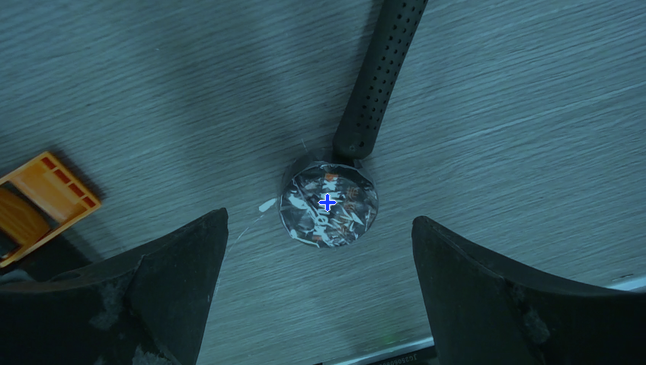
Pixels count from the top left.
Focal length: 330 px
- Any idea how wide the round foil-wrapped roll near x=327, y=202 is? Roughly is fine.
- 5 centimetres
